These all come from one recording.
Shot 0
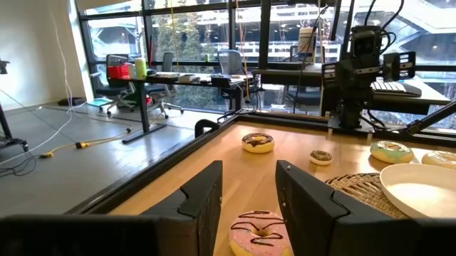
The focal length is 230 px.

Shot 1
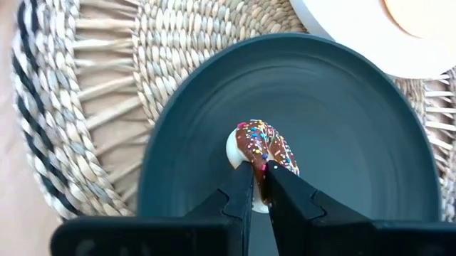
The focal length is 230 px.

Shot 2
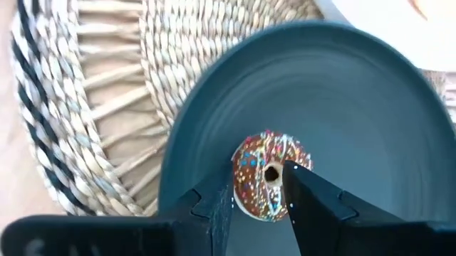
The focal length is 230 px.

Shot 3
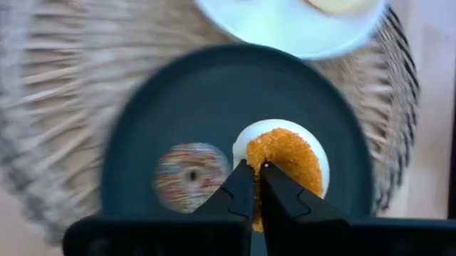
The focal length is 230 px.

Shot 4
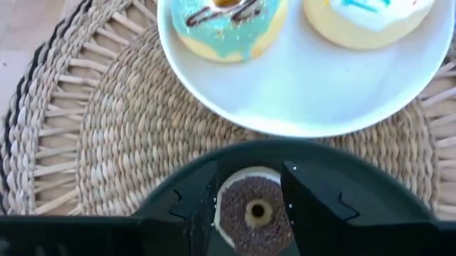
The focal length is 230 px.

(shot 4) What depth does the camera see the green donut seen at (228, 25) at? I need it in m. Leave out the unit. 0.14
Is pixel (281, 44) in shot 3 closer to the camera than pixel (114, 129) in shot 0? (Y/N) Y
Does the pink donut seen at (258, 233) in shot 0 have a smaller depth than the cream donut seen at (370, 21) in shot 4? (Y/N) N
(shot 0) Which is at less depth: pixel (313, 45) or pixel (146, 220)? pixel (146, 220)
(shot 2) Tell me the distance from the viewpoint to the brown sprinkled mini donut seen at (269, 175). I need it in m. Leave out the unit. 0.13
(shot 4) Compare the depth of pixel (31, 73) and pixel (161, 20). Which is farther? pixel (31, 73)
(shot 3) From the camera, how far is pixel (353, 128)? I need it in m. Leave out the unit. 0.18
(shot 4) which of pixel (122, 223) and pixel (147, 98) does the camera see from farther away pixel (147, 98)
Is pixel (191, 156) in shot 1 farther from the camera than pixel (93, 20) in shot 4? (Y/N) N
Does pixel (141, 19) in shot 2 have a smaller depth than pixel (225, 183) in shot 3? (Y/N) N
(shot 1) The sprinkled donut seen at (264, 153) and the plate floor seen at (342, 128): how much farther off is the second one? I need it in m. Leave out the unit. 0.07
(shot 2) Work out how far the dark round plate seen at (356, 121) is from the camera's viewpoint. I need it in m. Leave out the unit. 0.16
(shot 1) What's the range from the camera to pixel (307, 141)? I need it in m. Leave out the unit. 0.16
